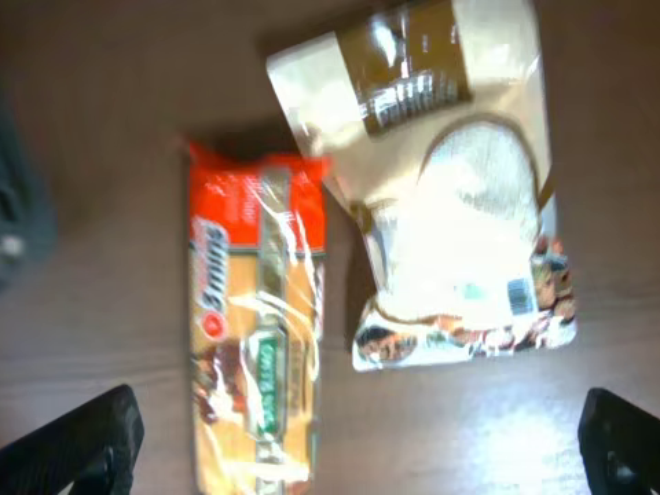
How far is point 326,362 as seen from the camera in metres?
0.325

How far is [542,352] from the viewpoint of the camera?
0.311m

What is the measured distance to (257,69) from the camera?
0.295 metres

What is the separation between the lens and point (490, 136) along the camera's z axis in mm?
264

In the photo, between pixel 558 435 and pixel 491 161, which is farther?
pixel 558 435

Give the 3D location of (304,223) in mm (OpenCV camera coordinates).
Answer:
(-15, -15, 276)

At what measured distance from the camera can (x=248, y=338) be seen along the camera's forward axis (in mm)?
287

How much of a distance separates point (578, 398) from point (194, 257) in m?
0.288

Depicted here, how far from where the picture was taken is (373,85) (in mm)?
272

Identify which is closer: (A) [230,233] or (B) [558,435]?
(A) [230,233]

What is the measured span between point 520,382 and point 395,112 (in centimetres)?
21.2

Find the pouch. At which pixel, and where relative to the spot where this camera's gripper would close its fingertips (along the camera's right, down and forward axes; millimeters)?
[462, 206], offset (76, -60, 176)

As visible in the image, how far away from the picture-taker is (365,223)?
0.268 metres

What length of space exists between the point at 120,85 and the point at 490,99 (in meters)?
0.240

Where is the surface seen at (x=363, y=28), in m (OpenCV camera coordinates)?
(0.021, -0.132, 0.267)

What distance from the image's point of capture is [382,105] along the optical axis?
0.894 feet

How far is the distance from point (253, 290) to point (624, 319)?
0.259 m

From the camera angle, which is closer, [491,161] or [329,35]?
[491,161]
